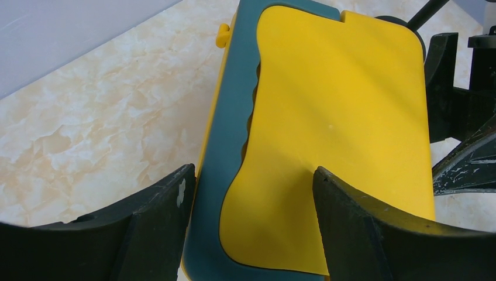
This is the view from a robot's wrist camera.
Left/right offset of the yellow lid at [339, 117] with respect to the end effector?
a. 5.7 centimeters to the left b. 5.7 centimeters to the right
b
Looking at this photo, what's the depth of the yellow lid at [339, 117]?
a. 9.5 centimeters b. 28.5 centimeters c. 16.5 centimeters d. 5.5 centimeters
c
